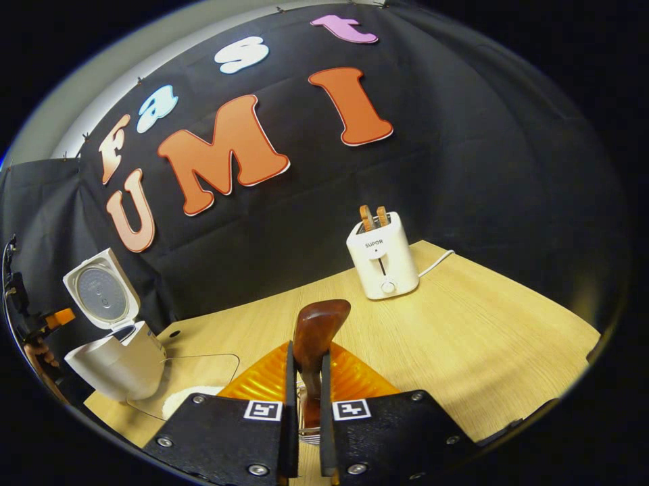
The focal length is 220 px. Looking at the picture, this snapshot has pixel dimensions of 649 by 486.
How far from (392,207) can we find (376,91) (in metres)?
0.395

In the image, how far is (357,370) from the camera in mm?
98

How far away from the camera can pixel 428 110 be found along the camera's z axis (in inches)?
18.37

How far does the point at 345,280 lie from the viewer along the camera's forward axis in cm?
59.8

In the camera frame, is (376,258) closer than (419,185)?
Yes

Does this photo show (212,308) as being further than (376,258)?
Yes

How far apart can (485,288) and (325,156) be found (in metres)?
0.508

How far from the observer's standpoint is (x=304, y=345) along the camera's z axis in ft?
0.342

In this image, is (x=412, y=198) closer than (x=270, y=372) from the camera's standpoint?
No

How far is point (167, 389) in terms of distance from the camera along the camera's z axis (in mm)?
286

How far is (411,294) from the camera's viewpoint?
420 millimetres

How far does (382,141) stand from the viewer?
0.515 m

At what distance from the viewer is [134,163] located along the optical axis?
505mm

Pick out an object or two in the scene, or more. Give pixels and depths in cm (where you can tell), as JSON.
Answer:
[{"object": "rice cooker", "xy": [117, 361]}, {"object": "table", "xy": [478, 350]}, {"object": "wooden spoon", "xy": [316, 330], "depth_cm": 10.1}]

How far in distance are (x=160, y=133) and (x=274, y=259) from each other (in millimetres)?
635

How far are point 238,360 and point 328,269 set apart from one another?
38.6 centimetres

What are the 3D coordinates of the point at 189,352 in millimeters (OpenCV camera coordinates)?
(-376, 355, 456)

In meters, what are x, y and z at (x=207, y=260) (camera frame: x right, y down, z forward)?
(-0.376, 0.062, 0.628)
